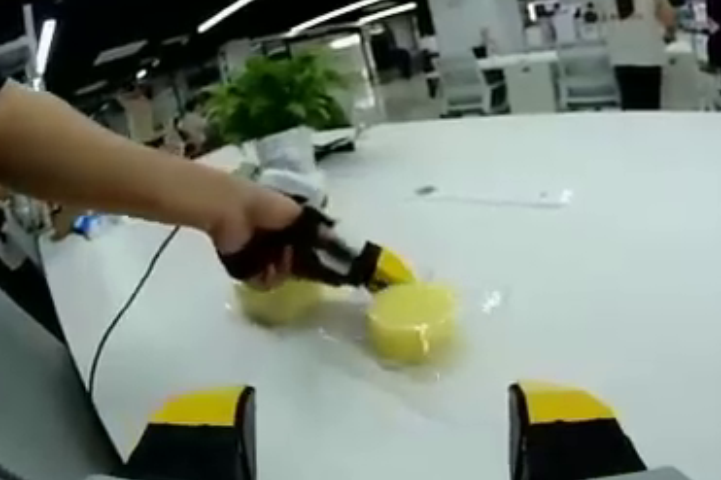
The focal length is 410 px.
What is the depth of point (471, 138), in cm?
98.4
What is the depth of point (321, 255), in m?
0.377
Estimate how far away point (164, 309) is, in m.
0.517
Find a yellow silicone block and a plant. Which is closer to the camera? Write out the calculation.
Yellow silicone block: pixel (409, 313), depth ~ 33.9 cm
Plant: pixel (284, 94), depth ~ 91.2 cm
Comparison: 33.9 < 91.2
Closer to the camera: yellow silicone block
